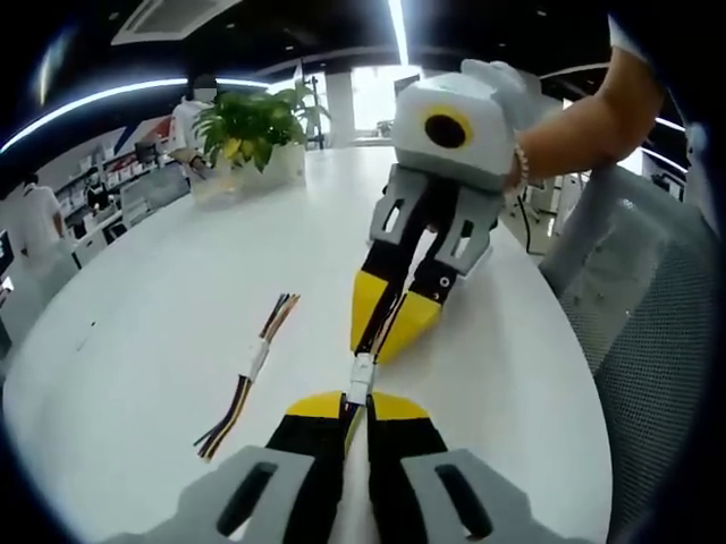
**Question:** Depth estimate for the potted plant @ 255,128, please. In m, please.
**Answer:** Around 0.473m

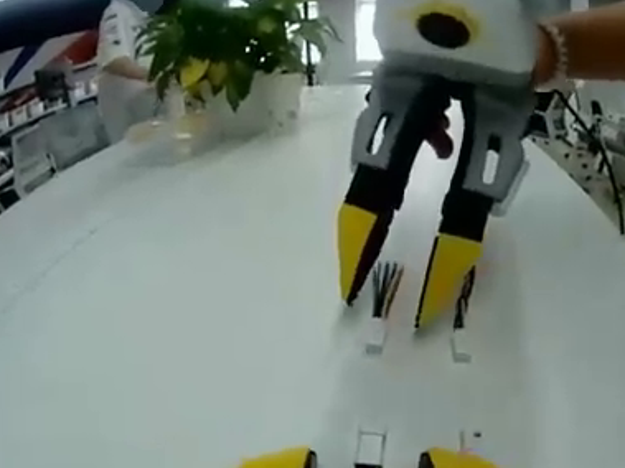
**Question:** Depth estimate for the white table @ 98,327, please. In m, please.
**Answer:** Around 0.203m

